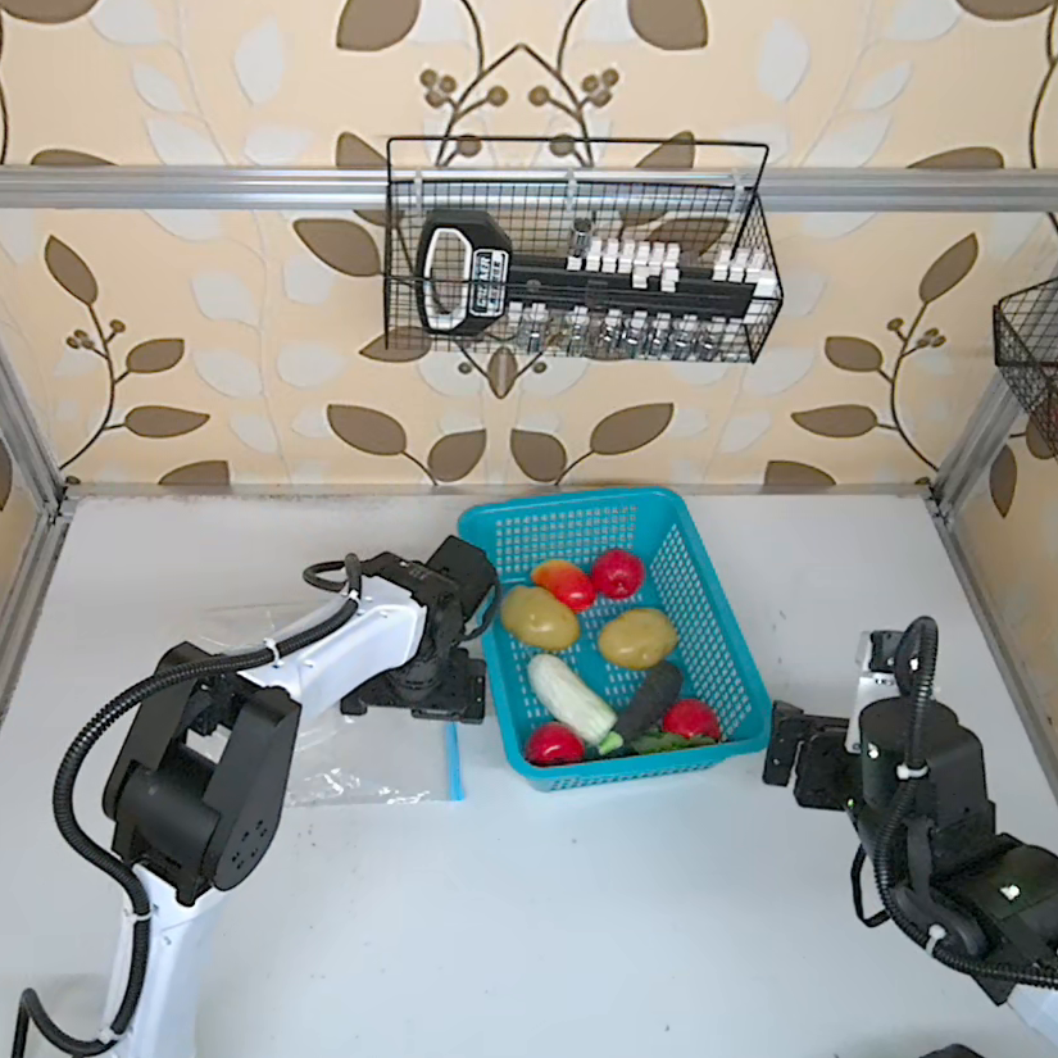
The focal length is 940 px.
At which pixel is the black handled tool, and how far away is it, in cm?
(470, 273), 84.7 cm
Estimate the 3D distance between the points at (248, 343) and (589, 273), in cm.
43.4
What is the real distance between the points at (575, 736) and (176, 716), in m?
0.490
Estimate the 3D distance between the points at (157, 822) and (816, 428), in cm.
95.5
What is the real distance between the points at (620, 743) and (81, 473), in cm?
79.4
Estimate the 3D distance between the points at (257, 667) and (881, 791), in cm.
39.0
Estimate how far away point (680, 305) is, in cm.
85.5
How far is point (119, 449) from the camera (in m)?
1.214
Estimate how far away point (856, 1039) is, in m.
0.811
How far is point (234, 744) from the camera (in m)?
0.596
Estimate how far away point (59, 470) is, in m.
1.251
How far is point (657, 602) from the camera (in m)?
1.095
